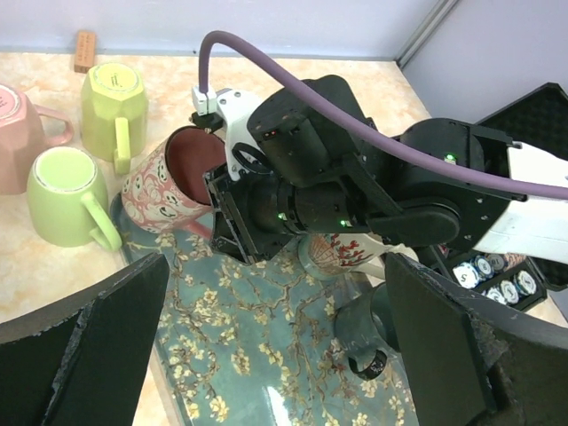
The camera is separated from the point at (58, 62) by 55.5 centimetres.
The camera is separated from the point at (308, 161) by 25.2 centimetres.
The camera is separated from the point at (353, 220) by 27.6 centimetres.
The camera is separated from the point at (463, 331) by 8.9 centimetres.
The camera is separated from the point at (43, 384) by 6.9 centimetres.
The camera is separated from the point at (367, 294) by 46.6 centimetres.
